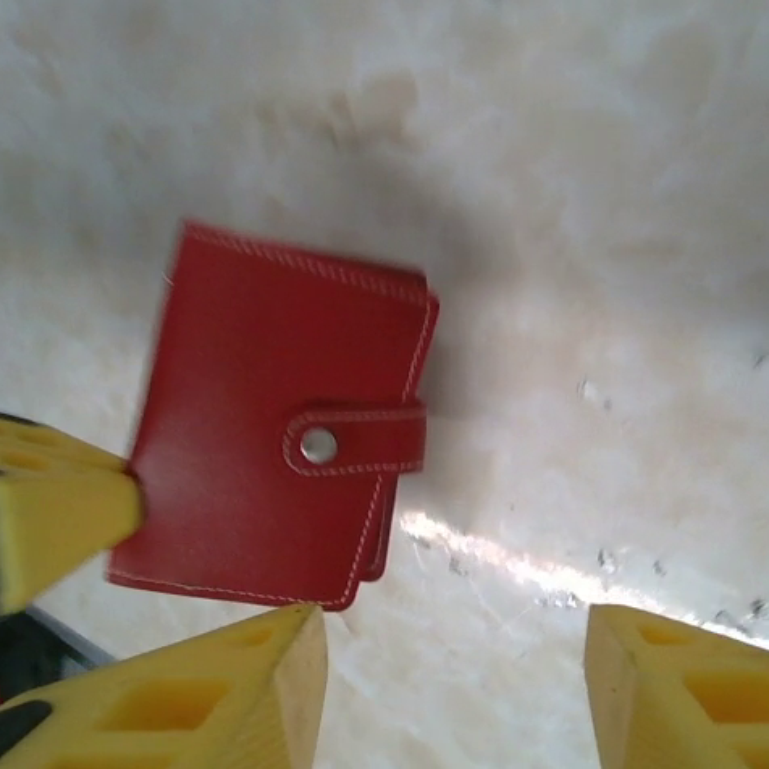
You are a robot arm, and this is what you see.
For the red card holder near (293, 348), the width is 3.1 inches.
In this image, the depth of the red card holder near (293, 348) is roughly 6.8 inches.
